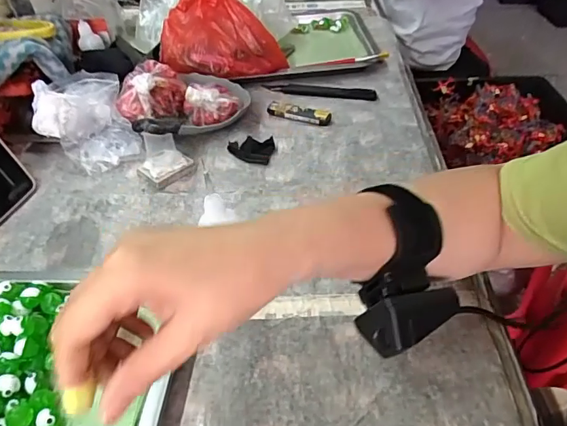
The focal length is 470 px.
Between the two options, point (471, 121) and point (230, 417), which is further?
point (471, 121)

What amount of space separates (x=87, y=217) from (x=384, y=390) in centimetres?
31.9

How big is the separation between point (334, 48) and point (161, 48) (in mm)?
273

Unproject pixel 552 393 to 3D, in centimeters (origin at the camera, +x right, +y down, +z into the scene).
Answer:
(23.2, 15.6, 40.2)

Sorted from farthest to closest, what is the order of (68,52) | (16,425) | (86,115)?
(68,52) → (86,115) → (16,425)

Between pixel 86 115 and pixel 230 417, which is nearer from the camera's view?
pixel 230 417

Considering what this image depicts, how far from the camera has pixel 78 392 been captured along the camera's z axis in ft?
0.68

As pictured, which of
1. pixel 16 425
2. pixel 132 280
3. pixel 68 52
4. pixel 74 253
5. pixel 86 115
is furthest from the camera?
pixel 68 52

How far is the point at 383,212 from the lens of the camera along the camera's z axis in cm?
27.0

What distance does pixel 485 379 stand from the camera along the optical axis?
1.028 ft

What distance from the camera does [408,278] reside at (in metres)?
0.28

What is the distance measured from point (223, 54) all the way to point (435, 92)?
572mm

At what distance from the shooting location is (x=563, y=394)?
1.298 ft

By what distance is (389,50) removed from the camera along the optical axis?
68.1cm

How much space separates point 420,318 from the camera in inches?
10.90

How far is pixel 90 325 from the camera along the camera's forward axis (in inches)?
7.78

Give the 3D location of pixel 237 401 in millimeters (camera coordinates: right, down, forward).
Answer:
(-31, 127, 314)

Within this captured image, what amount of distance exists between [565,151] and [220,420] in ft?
0.90

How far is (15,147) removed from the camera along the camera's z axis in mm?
551

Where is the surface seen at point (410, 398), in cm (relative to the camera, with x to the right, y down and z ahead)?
(8.3, 12.1, 30.5)

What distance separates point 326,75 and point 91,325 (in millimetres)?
516

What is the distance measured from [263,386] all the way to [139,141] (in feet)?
1.06

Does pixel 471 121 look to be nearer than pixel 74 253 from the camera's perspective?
No
